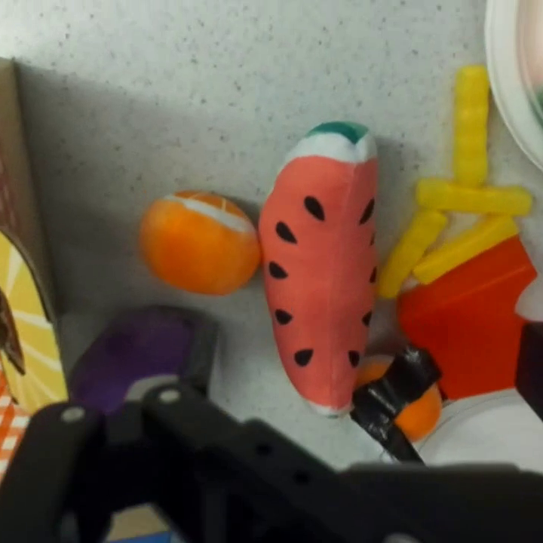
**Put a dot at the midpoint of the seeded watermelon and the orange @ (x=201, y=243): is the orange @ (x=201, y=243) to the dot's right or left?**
left

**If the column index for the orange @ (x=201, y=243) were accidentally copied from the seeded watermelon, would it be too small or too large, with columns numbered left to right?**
too large

